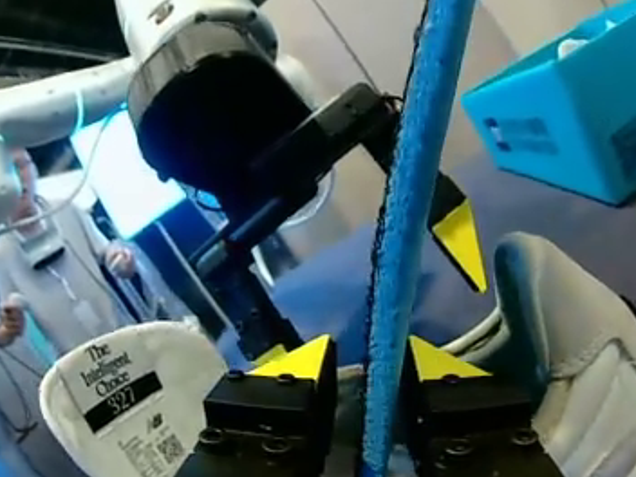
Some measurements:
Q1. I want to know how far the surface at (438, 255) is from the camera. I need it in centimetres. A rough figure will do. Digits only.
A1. 46

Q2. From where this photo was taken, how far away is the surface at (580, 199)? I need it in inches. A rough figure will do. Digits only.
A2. 12

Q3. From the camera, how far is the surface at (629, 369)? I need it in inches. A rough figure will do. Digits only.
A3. 3

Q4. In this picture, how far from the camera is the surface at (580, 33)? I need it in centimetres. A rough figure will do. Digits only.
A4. 48

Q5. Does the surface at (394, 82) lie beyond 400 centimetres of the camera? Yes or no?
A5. no

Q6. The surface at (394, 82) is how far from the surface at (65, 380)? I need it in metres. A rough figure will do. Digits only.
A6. 1.83

